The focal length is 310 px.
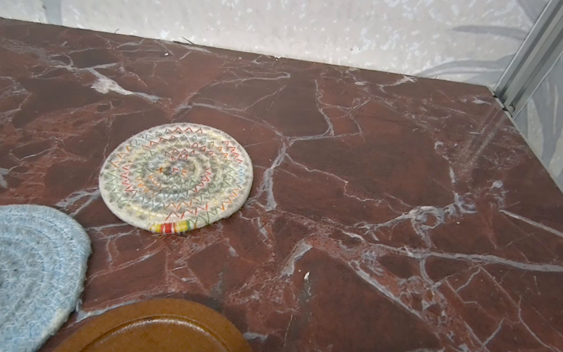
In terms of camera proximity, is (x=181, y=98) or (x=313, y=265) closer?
(x=313, y=265)

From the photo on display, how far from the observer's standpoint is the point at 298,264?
0.198m

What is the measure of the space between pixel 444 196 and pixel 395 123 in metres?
0.097

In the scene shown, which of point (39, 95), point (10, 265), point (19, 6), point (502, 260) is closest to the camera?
point (10, 265)

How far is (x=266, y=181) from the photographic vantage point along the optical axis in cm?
24.8

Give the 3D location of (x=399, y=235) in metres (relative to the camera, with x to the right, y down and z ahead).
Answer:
(0.088, 0.042, 0.224)

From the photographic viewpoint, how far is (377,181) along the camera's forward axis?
0.261 m

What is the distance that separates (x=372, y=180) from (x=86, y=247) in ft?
0.687

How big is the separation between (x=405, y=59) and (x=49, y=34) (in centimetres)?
42.7

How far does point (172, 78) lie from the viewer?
333mm

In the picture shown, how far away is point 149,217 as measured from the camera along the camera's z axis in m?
0.205

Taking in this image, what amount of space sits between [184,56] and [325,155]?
0.201 m

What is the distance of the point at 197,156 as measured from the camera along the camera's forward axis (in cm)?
25.1

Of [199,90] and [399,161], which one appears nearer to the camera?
[399,161]

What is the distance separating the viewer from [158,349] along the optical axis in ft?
0.485

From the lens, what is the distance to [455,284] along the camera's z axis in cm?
20.0

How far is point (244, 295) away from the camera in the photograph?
0.179 m

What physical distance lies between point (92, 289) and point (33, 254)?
3.9cm

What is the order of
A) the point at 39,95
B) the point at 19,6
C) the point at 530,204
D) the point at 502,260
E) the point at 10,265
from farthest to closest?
the point at 19,6 → the point at 39,95 → the point at 530,204 → the point at 502,260 → the point at 10,265

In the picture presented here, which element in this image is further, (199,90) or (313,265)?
(199,90)

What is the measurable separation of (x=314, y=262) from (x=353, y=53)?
32.2cm

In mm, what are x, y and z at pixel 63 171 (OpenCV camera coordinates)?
(-157, -2, 235)

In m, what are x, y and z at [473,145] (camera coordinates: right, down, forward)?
(0.196, -0.028, 0.313)
